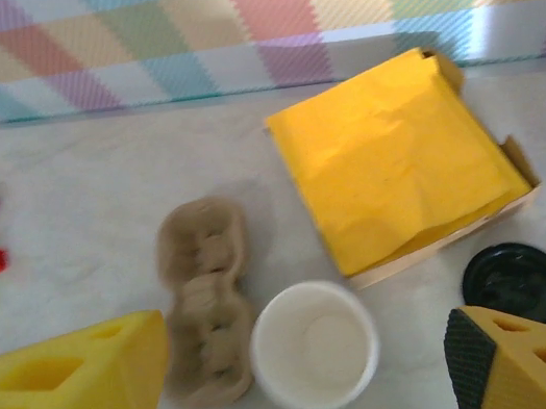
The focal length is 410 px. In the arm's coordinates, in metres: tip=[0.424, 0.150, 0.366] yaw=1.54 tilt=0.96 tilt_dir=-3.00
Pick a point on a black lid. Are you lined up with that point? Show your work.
Black lid: at (515, 279)
Spot straight below the gripper: (391, 375)
Error right in the image ≈ 0.123 m
Error up in the image ≈ 0.078 m
Image right, in the arm's axes = (cos(yaw), sin(yaw)) = (cos(1.54), sin(1.54)) = (0.031, 1.000)
Image up, in the arm's axes = (-sin(yaw), cos(yaw)) = (-1.000, 0.031)
Move = error right * image right + error up * image up = 0.123 * (0.031, 1.000) + 0.078 * (-1.000, 0.031) = (-0.074, 0.125) m
New position = tip + move = (0.424, 0.150) + (-0.074, 0.125) = (0.350, 0.275) m
Length of the move = sqrt((-0.074)^2 + 0.125^2) = 0.145 m
Lined up (within 0.02 m)? 0.145 >= 0.02, so no
